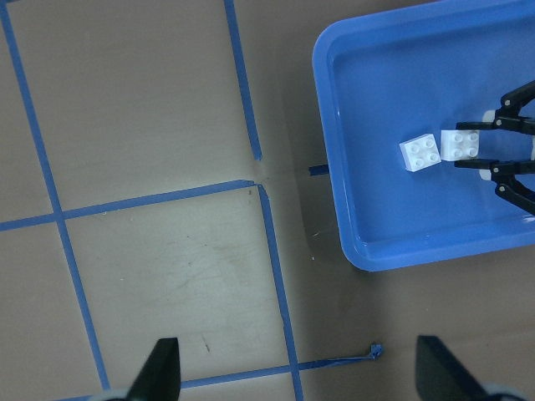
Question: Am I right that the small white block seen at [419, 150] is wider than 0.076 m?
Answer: nope

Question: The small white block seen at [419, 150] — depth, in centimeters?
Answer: Estimated at 41.4 cm.

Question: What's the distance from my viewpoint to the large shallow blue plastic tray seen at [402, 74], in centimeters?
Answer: Its depth is about 41.9 cm.

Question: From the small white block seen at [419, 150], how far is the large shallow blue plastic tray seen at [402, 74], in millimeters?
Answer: 85 mm or so.

